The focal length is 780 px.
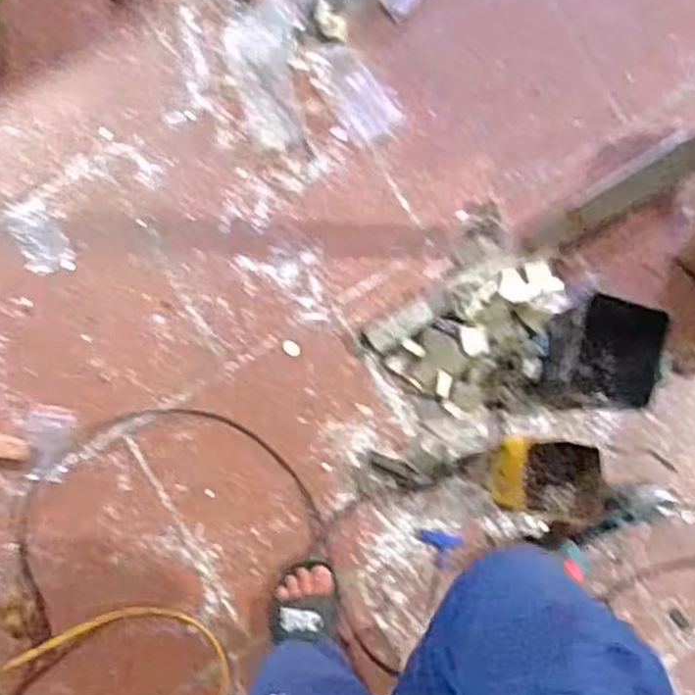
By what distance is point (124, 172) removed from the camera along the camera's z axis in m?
1.27

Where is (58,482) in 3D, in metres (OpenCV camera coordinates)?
(-0.464, 0.217, 1.194)

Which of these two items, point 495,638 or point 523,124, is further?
point 523,124

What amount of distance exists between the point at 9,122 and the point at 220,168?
1.133 feet

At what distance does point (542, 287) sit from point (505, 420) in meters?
0.23

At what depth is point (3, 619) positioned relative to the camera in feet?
3.50

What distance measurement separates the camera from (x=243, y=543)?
1.23 meters

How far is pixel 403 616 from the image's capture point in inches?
49.85

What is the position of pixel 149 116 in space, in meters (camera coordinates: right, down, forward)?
(-0.332, -0.379, 1.291)

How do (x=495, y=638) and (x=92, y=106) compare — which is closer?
(x=495, y=638)

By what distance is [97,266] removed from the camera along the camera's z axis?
1.25 meters

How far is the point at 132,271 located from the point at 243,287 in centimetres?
18.2

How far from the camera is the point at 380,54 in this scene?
1.40 metres

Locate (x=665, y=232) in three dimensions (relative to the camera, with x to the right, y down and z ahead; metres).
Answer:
(0.512, -0.182, 1.345)

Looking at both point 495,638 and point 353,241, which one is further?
point 353,241

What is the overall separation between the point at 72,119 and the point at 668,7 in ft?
3.29

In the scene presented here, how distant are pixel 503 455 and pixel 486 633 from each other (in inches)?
21.87

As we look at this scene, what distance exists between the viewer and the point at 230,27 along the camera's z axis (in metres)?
1.32

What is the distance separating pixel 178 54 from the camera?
1.31 m

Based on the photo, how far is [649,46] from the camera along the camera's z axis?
55.07 inches

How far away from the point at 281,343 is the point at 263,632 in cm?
46.7
